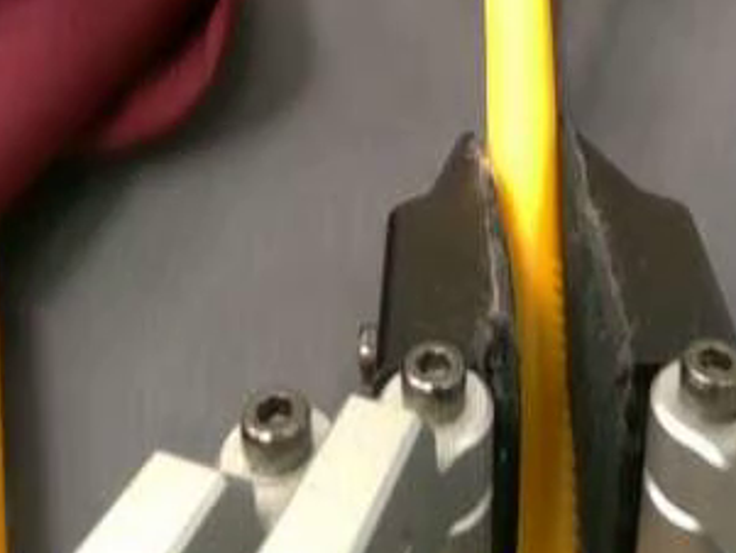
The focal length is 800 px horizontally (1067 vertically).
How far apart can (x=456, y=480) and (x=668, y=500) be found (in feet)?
0.076

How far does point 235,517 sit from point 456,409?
23 mm

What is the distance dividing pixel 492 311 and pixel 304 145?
6.7 centimetres

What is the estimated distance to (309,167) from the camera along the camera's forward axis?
0.149m

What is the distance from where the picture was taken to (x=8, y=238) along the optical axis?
0.152 meters

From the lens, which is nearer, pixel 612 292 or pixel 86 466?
pixel 612 292

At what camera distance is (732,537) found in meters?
0.077

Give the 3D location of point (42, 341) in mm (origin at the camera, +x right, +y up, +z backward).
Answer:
(-56, -8, -146)

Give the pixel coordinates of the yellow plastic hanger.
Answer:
(517, 47)

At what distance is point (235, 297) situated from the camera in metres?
0.145

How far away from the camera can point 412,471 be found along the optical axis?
0.240 ft

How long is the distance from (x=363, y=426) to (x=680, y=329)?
0.038 meters

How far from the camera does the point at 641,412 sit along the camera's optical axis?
0.087 meters

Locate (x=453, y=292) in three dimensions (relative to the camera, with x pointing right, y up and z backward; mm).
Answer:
(10, -1, -96)

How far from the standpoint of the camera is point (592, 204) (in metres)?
0.107

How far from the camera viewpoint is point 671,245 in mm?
98

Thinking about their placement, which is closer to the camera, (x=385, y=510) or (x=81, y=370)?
(x=385, y=510)
